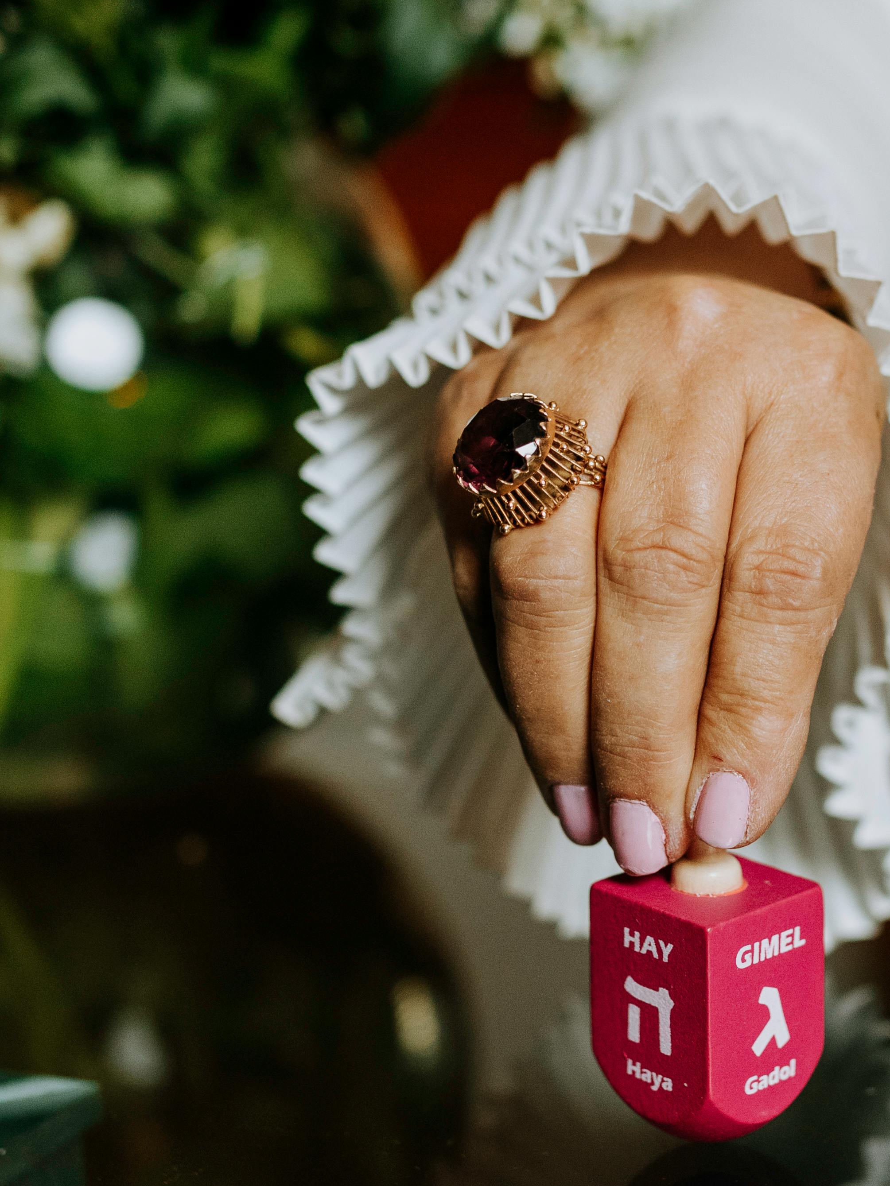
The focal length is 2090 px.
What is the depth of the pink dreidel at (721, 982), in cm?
38.5
